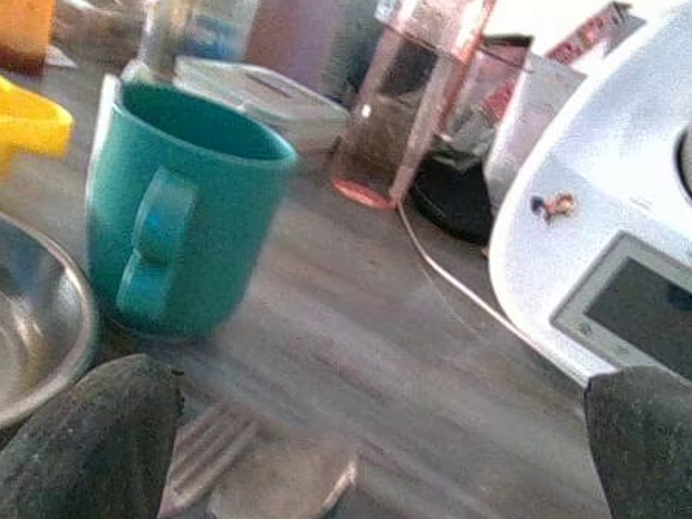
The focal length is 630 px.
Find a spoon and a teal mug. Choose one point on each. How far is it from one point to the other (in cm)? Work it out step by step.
Spoon: at (276, 499), depth: about 22.4 cm
Teal mug: at (186, 174), depth: about 23.2 cm
Offset in the image plane: about 12.3 cm
Depth offset = 23.2 - 22.4 = 0.8 cm
Total distance = sqrt(offset in the image plane^2 + depth offset^2) = sqrt(12.3^2 + 0.8^2) = 12.3 cm
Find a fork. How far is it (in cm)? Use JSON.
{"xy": [211, 442], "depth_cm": 24.4}
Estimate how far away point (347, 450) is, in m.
0.273
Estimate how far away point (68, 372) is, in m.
0.204
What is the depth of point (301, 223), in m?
0.479
